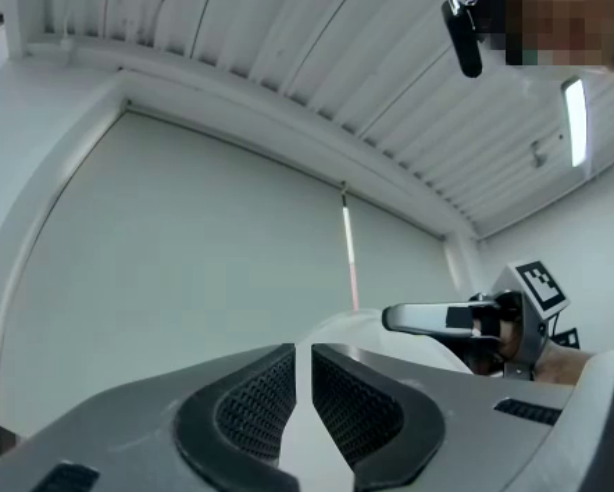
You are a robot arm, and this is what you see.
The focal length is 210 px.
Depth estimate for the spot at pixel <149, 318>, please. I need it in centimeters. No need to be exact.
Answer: 69
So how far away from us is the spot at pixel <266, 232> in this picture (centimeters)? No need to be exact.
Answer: 116
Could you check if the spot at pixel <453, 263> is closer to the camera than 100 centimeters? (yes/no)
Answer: No.
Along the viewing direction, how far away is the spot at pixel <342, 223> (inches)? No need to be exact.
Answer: 61
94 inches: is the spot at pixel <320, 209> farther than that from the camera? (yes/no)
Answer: No.
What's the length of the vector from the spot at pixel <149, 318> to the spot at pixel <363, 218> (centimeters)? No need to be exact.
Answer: 158
